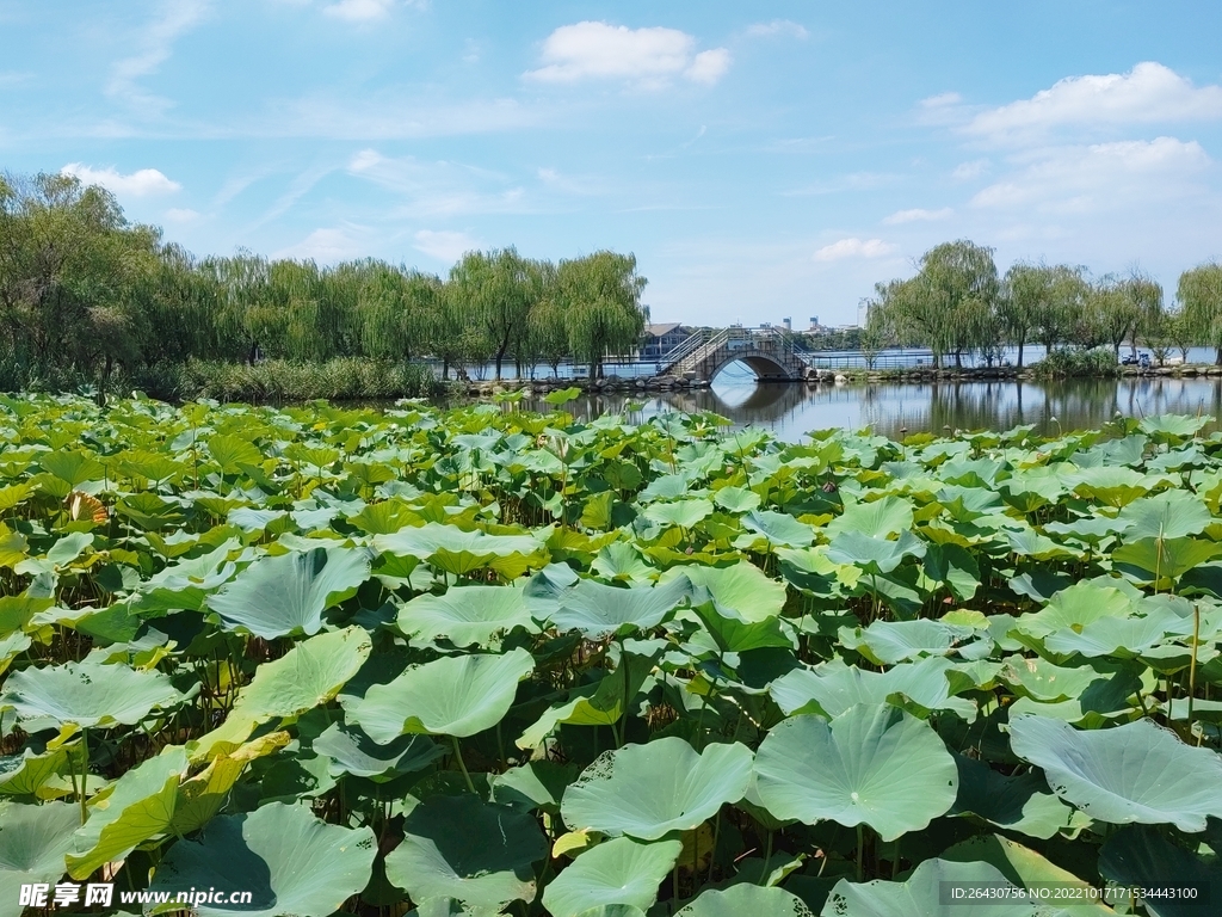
Euclidean the lotus stem near 1192,662–the green lotus leaf near 869,689 = 0.90 metres
the green lotus leaf near 869,689 actual length = 0.54 metres
depth of the green lotus leaf near 869,689 = 3.04 metres
